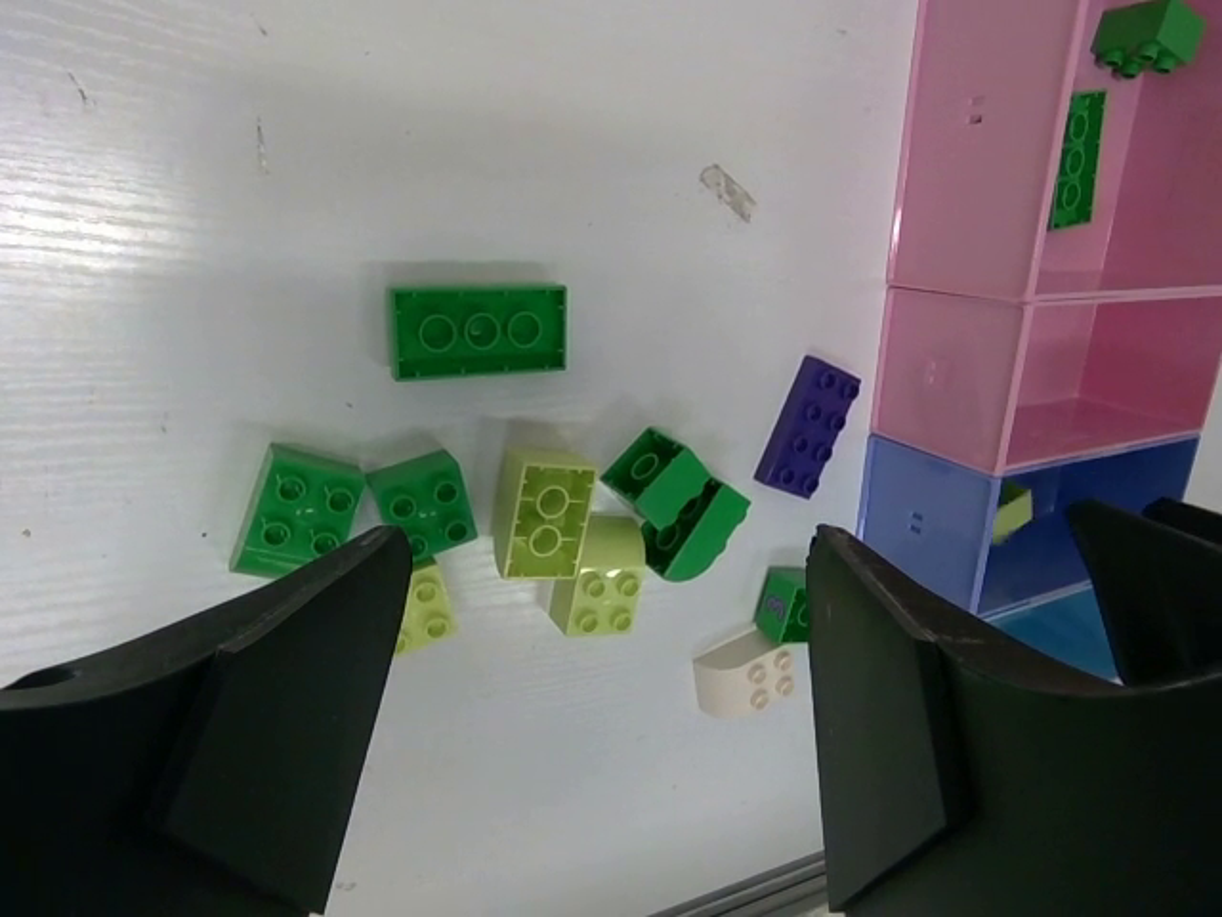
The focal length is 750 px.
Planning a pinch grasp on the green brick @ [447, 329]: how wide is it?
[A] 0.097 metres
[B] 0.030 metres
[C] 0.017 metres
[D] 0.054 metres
B
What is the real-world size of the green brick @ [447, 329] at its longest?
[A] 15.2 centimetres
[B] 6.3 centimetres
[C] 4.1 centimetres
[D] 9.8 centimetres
B
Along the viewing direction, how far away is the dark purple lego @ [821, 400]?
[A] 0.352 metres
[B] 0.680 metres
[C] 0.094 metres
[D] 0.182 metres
A
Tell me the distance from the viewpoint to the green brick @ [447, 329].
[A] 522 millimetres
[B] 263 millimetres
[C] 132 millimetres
B
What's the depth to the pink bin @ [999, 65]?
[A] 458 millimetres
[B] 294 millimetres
B
